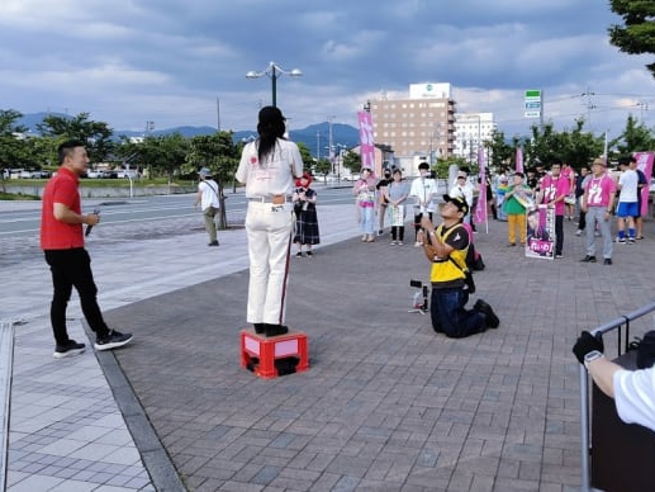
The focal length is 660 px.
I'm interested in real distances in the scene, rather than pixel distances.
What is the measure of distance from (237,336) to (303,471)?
3.25 m

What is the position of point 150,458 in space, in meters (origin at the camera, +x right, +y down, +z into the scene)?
(-1.05, 1.26, 3.98)

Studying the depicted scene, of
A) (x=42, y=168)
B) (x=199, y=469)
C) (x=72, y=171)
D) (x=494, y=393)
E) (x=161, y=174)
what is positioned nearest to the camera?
(x=199, y=469)

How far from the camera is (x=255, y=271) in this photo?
5527mm

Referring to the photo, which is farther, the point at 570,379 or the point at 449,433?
the point at 570,379

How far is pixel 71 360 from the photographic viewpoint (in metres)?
6.15

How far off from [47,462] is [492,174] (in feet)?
115

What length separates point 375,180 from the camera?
15.7m

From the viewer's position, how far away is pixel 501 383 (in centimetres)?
512

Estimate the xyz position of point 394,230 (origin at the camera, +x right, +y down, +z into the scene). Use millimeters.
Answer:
(1606, -379, 15699)

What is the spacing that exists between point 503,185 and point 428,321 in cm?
1524

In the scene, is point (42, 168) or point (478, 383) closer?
point (478, 383)

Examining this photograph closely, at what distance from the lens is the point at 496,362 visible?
571 centimetres

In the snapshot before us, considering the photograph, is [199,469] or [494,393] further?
[494,393]

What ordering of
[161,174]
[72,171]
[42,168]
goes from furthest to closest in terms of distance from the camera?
[161,174] > [42,168] > [72,171]

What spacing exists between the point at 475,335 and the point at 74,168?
4154mm

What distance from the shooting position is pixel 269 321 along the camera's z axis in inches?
216

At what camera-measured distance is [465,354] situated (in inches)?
236

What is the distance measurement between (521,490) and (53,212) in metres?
4.48

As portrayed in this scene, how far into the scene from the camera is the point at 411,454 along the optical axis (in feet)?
12.8

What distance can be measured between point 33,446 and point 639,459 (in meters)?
3.53

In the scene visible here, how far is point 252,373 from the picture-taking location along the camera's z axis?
18.4 feet

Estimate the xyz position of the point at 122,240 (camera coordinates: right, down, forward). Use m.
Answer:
(-5.32, -0.15, 17.41)
